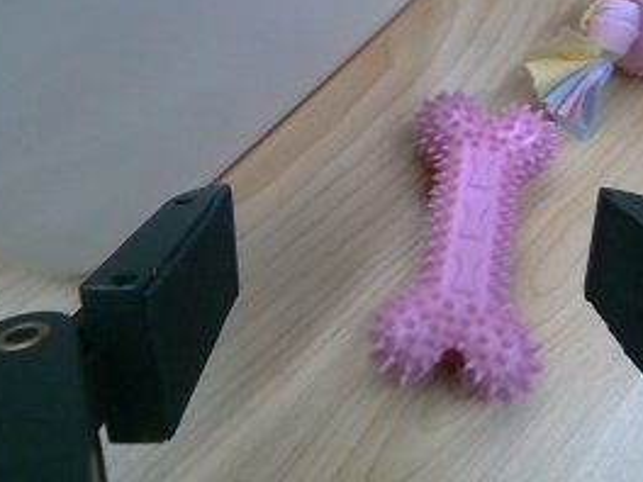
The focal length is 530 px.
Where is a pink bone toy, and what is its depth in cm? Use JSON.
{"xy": [451, 322], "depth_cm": 17.3}
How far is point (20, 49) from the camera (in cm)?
11.3
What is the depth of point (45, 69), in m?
0.12
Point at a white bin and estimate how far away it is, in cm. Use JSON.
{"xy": [91, 37], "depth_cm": 12.5}
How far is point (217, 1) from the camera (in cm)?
15.2
